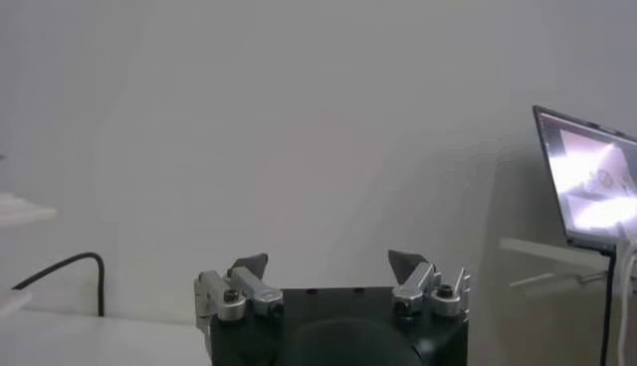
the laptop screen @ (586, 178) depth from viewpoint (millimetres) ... 605
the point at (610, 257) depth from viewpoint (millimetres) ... 400
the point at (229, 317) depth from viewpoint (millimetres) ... 140
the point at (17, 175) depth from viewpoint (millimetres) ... 464
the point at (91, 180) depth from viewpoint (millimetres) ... 486
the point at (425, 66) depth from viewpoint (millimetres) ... 652
